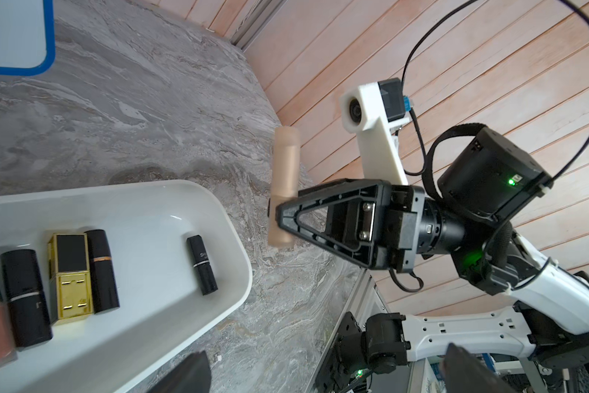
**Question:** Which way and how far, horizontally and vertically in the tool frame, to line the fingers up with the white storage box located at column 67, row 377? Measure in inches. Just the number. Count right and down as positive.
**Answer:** (-8.7, 4.8)

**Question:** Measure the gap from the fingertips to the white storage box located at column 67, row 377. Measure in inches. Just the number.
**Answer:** 10.3

